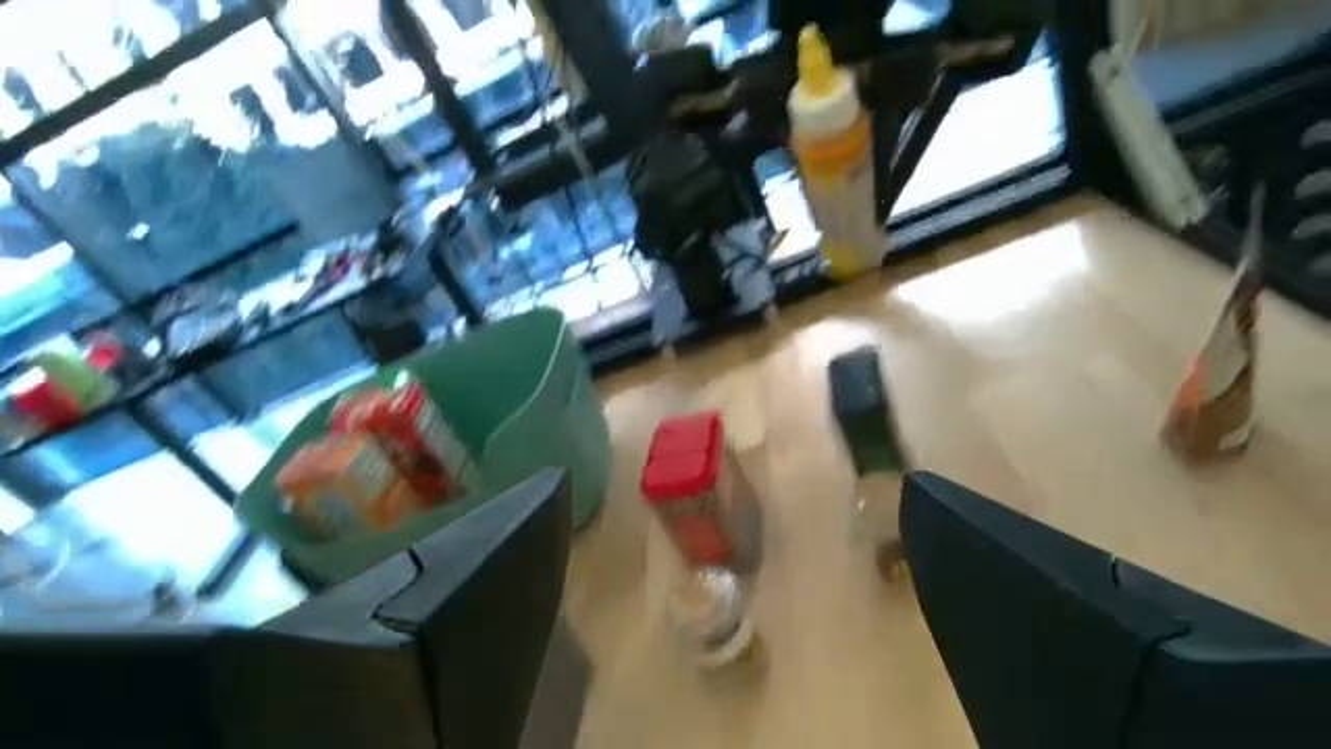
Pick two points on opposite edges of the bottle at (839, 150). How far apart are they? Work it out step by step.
True span ≈ 3.3 cm
Edge pixels: (796, 156), (870, 146)
Apparent span = sqrt((870 - 796)^2 + (156 - 146)^2) = 75 px
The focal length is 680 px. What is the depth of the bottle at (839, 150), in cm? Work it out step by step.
Depth = focal length * true span / apparent span = 680 * 3.3 / 75 = 29.9 cm
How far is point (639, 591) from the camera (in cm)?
43.5
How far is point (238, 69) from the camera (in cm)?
292.4
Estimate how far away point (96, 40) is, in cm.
284.5
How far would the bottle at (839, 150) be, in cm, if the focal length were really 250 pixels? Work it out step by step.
Depth = focal length * true span / apparent span = 250 * 3.3 / 75 = 11.0 cm
